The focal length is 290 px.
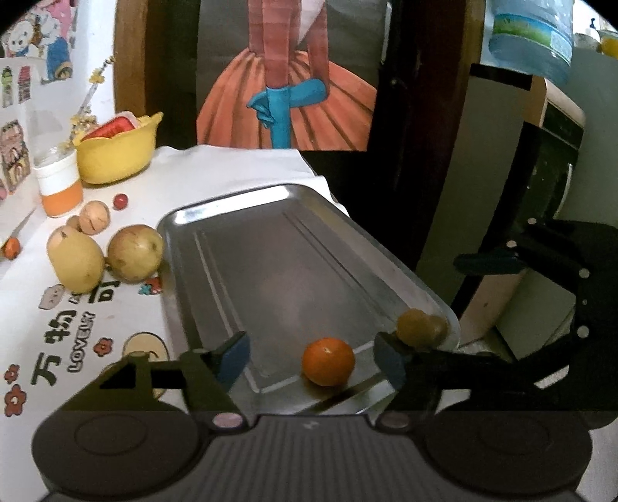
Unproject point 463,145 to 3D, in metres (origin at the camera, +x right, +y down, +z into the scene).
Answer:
(0.431, -0.350, 0.677)

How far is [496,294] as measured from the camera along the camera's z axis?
0.81m

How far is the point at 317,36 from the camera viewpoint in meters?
0.66

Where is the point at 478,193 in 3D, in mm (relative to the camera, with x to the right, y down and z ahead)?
(453, -204, 664)

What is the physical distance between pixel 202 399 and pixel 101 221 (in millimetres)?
339

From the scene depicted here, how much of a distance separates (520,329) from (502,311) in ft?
0.37

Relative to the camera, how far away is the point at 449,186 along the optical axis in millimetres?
775

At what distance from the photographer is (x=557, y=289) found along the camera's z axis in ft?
2.28

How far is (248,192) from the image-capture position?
1.178 feet

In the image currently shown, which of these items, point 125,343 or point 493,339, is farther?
point 493,339

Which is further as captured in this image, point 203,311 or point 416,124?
point 416,124

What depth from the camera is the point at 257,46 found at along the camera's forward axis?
2.093 ft

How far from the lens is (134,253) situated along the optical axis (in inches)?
8.27

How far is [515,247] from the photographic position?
6.18 inches

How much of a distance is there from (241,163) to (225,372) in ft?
1.57

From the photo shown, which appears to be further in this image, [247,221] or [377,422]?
[247,221]

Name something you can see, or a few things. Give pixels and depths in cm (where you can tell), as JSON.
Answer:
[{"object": "steel tray", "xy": [270, 247], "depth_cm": 29.1}, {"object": "small red fruit", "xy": [121, 201], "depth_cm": 33.8}, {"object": "tan round fruit", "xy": [95, 217], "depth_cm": 28.0}, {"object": "tiny orange fruit", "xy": [12, 247]}, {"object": "yellow bowl", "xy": [116, 155], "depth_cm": 37.2}, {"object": "orange-based jar", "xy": [60, 185]}]

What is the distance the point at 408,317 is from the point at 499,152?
63.6 centimetres
